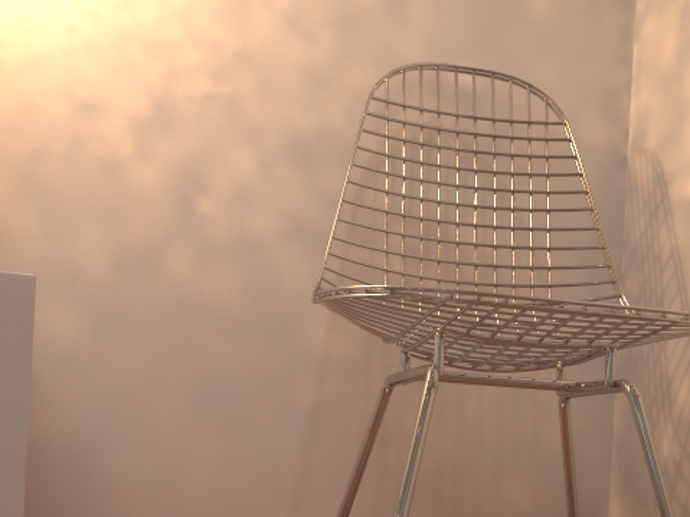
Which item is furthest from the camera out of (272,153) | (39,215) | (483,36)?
(483,36)

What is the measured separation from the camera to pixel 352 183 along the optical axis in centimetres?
195

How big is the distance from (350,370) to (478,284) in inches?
9.7

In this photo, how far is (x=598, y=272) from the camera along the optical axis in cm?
221

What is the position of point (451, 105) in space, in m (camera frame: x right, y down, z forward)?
(0.18, -0.25, 2.14)

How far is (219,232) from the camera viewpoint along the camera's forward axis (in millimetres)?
1974

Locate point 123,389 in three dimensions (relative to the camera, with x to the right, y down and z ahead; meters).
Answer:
(-0.32, 0.19, 1.89)

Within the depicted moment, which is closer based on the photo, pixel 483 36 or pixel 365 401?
pixel 365 401

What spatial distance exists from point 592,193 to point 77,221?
874 mm

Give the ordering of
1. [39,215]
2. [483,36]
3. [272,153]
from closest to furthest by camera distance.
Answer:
[39,215], [272,153], [483,36]

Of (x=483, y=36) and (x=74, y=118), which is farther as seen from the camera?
(x=483, y=36)

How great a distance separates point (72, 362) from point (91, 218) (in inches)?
8.3

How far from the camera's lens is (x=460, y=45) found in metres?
2.16

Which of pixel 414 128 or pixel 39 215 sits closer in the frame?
pixel 39 215

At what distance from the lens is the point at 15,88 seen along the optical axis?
1.90 m

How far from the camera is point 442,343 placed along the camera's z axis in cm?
163

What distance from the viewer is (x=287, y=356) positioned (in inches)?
78.2

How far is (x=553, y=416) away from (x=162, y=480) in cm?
68

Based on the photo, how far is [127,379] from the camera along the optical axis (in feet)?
6.21

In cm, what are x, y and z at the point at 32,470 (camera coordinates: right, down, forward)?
(-44, 30, 183)

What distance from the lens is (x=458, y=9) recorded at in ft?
7.12

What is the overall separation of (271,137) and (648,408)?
75 centimetres

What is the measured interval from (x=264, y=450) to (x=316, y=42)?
64cm
